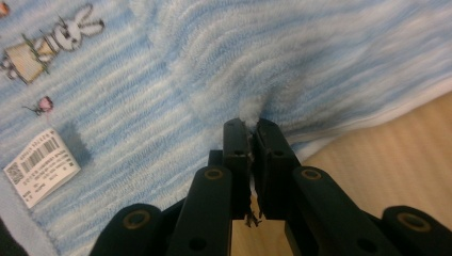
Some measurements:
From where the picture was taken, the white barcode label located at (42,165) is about 14.4 cm away.
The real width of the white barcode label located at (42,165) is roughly 4.1 cm.
